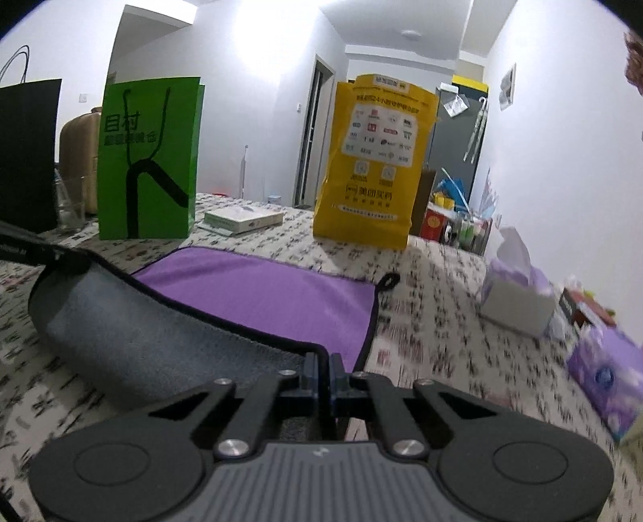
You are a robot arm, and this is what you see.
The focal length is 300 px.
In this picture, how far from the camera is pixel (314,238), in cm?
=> ~53.6 cm
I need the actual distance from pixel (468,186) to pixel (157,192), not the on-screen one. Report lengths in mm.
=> ~2933 mm
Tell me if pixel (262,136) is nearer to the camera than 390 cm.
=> Yes
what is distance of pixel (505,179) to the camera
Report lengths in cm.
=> ~157.3 cm
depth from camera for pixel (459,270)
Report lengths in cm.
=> ~50.8 cm
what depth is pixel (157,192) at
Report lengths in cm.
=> ~40.5 cm
